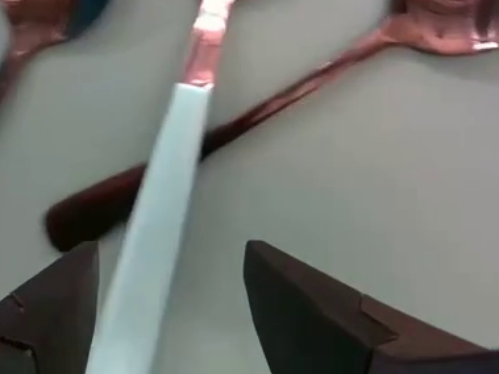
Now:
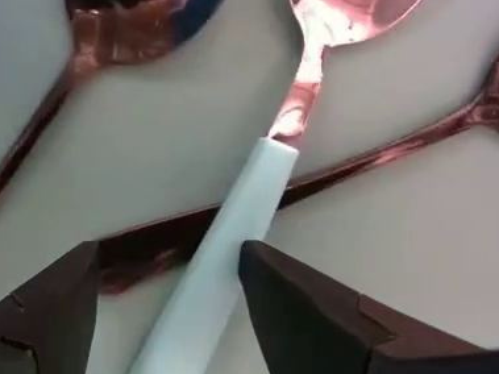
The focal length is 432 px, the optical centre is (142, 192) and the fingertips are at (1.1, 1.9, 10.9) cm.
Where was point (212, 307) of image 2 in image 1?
[155, 262]
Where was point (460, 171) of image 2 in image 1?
[383, 92]
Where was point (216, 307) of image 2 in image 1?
[159, 261]
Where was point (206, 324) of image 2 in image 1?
[152, 283]
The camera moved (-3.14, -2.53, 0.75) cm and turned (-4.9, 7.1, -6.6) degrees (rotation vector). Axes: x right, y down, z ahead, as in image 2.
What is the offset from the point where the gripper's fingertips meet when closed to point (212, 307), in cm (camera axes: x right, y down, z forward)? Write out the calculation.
Same point in image 1: (155, 262)
Lens distortion: small
Corrected for the turn = (155, 262) rotated by (4.9, -7.1, 6.6) degrees = (96, 223)
Disparity in x = 96 - 212 = -116 px
Pixels from centre = 96 - 142 = -46 px
Depth = (focal length * move right - pixels from centre * move ahead) / disparity = (432 * (-3.14) - (-46) * 0.75) / (-116) = (-1356.48 - (-34.5)) / (-116) = -1321.98 / (-116) = 11.4 cm
Right of the camera = (x - centre x) * depth / focal length = (212 - 142) * 11.4 / 432 = 1.8 cm
Down from the camera = (y - centre y) * depth / focal length = (307 - 192) * 11.4 / 432 = 3.0 cm
Offset = (right, down, depth) - fingertips = (1.8, 3.0, 11.4) - (1.1, 1.9, 10.9) = (0.7, 1.1, 0.5) cm
Between the fingers? maybe
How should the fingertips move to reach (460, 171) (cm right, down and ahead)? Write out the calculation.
Same point in image 1: (383, 92)
Lens distortion: small
Corrected for the turn = (383, 92) rotated by (4.9, -7.1, 6.6) degrees = (332, 84)
Disparity in x = 332 - 460 = -128 px
Pixels from centre = 332 - 142 = 190 px
Depth = (focal length * move right - pixels from centre * move ahead) / disparity = (432 * (-3.14) - 190 * 0.75) / (-128) = (-1356.48 - 142.5) / (-128) = -1498.98 / (-128) = 11.7 cm
Right of the camera = (x - centre x) * depth / focal length = (460 - 142) * 11.7 / 432 = 8.6 cm
Down from the camera = (y - centre y) * depth / focal length = (171 - 192) * 11.7 / 432 = -0.6 cm
Offset = (right, down, depth) - fingertips = (8.6, -0.6, 11.7) - (1.1, 1.9, 10.9) = (7.5, -2.5, 0.8) cm
Between the fingers? no
